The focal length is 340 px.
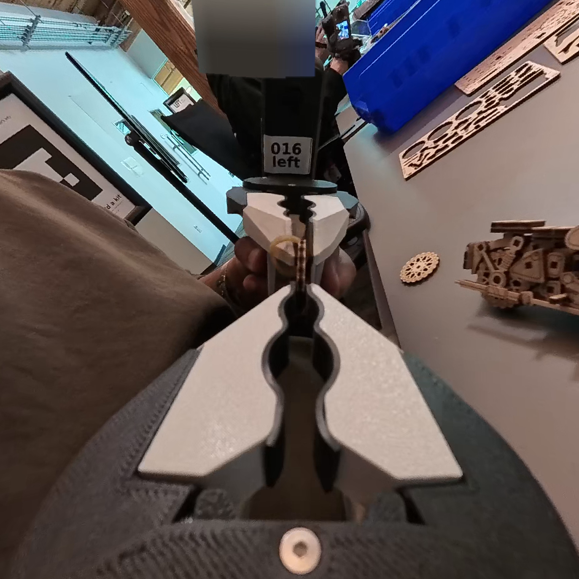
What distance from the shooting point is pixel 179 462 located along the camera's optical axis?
6.4 cm

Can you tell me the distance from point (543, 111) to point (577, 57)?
0.274 feet

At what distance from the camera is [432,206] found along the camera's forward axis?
1.114 feet

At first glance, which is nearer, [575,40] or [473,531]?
[473,531]

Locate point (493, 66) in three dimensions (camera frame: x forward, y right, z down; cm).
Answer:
(46.9, 27.4, -29.5)

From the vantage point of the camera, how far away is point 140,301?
0.250 m

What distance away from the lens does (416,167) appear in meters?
0.419

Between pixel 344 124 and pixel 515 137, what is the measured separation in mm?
655

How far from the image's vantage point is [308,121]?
0.268 metres

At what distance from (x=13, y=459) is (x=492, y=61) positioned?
2.139 feet

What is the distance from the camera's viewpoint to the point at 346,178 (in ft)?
3.564

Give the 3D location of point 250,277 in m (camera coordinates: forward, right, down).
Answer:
(0.260, -0.029, -0.008)

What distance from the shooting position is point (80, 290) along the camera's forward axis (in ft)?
0.773

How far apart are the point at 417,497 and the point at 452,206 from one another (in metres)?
0.309

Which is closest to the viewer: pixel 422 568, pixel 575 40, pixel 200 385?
pixel 422 568

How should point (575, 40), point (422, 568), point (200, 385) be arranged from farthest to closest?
1. point (575, 40)
2. point (200, 385)
3. point (422, 568)

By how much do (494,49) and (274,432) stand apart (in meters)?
0.667

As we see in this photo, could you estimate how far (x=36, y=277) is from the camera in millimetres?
227

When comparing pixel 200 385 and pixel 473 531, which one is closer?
pixel 473 531

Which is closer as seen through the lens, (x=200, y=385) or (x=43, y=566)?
(x=43, y=566)

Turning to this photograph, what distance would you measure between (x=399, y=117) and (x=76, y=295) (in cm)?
54.0

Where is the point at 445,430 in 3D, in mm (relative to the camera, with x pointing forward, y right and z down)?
(69, 33, 30)

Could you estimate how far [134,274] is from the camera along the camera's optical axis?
0.884 feet
